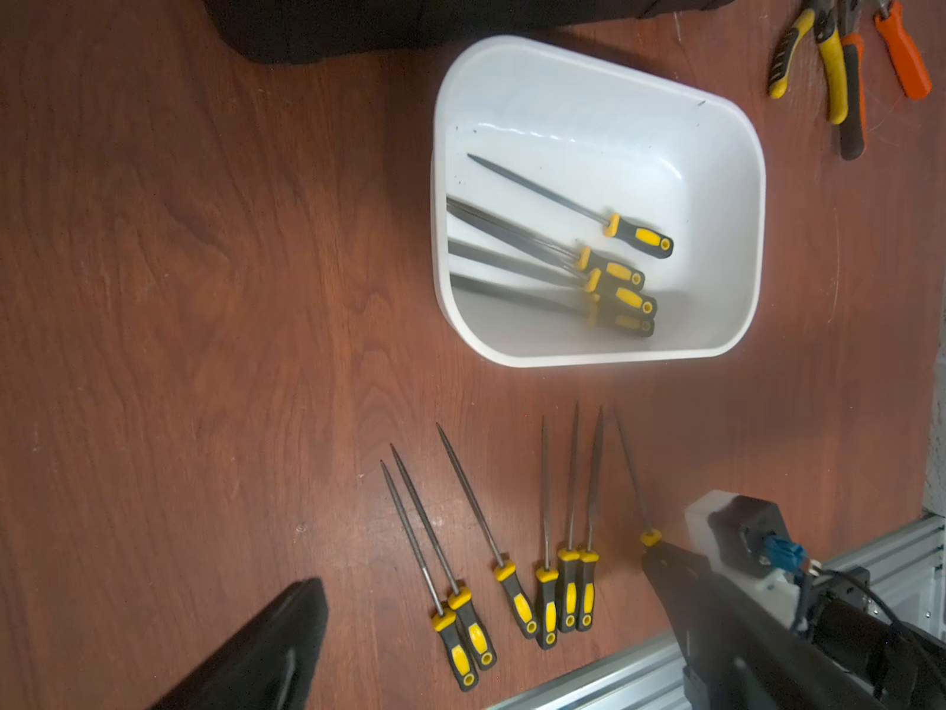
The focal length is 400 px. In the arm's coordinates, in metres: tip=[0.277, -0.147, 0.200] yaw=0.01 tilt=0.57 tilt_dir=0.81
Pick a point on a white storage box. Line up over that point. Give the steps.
White storage box: pixel (636, 144)
Going straight down, the gripper lands at: (397, 424)
Offset right in the image ≈ 0.184 m
Offset up in the image ≈ 0.197 m
Image right, in the arm's axes = (cos(yaw), sin(yaw)) = (cos(0.01), sin(0.01)) = (1.000, 0.010)
Image up, in the arm's axes = (-sin(yaw), cos(yaw)) = (-0.010, 1.000)
Move = offset right × image right + offset up × image up = 0.184 × (1.000, 0.010) + 0.197 × (-0.010, 1.000) = (0.182, 0.199) m
New position = tip + move = (0.277, -0.147) + (0.182, 0.199) = (0.459, 0.052) m
Length of the move = √(0.182² + 0.199²) = 0.270 m
Lined up before moving (within 0.02 m)? 0.270 ≥ 0.02, so no
